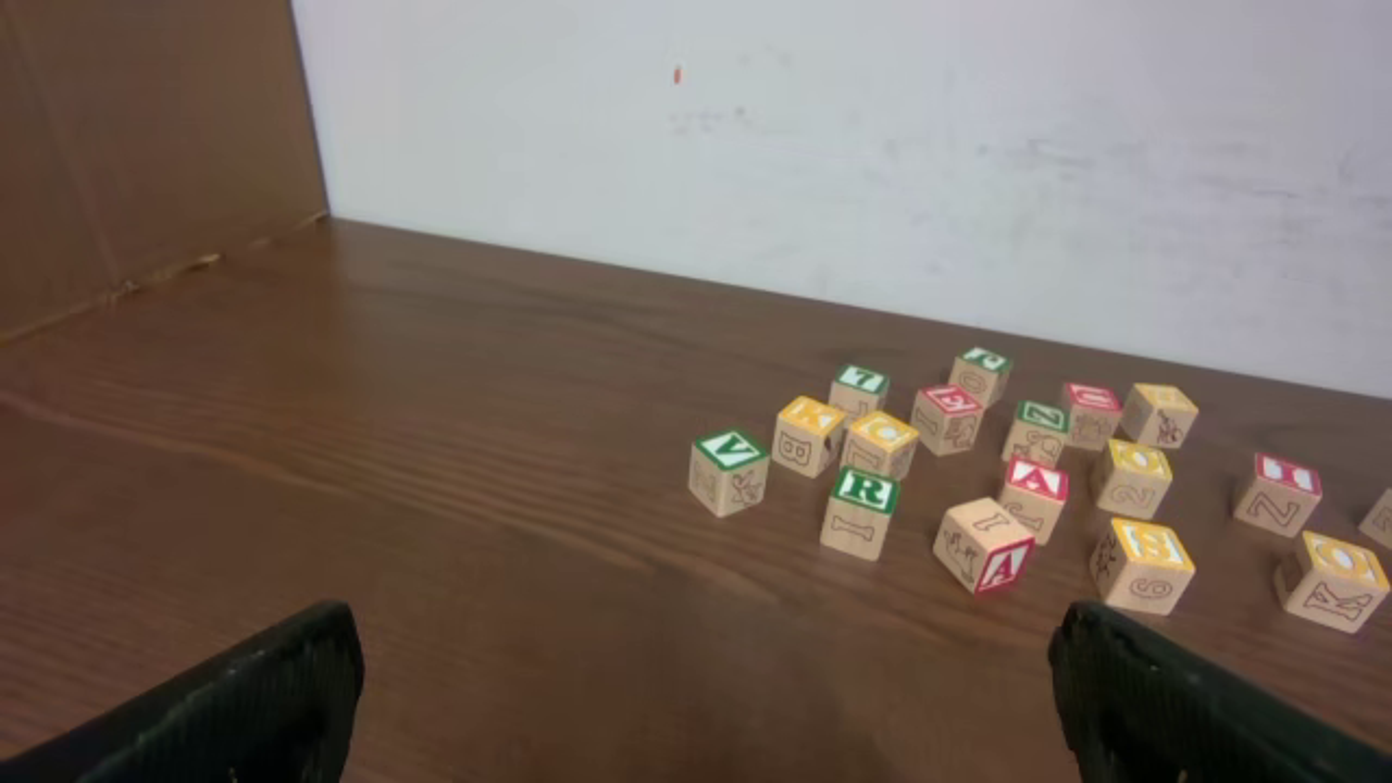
Suppose the cube at pixel (1332,579) leans over sideways onto the pale block at pixel (727,479). Which side of the cube at pixel (1332,579) should be propped, left or right, camera's view?
1. left
2. right
1

If the pale block at pixel (727,479) were moved slightly rightward in the frame, would it get farther from the cube at pixel (1332,579) in the image?
1. yes
2. no
2

